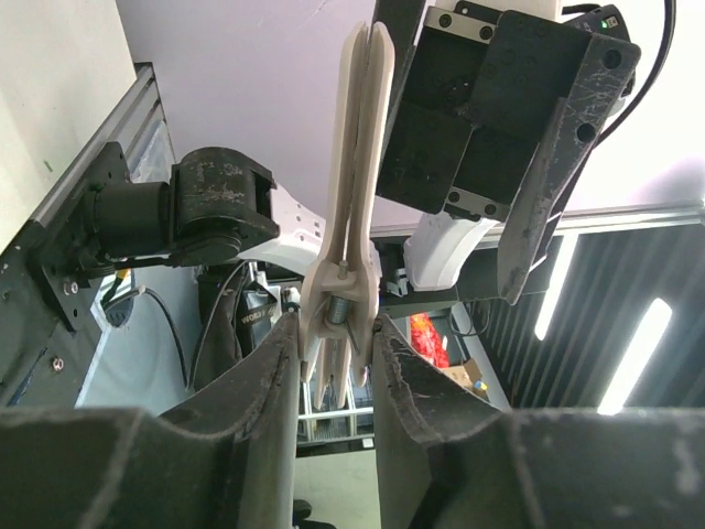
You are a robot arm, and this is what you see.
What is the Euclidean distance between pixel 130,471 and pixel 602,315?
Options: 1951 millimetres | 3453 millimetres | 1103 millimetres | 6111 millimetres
3453 millimetres
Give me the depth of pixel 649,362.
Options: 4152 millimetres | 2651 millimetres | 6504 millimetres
2651 millimetres
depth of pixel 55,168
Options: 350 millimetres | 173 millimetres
350 millimetres
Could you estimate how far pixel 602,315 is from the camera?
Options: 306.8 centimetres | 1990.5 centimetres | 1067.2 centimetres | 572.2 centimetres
306.8 centimetres
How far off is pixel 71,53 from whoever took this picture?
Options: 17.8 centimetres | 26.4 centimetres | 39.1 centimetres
39.1 centimetres
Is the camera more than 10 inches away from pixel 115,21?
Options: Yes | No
Yes
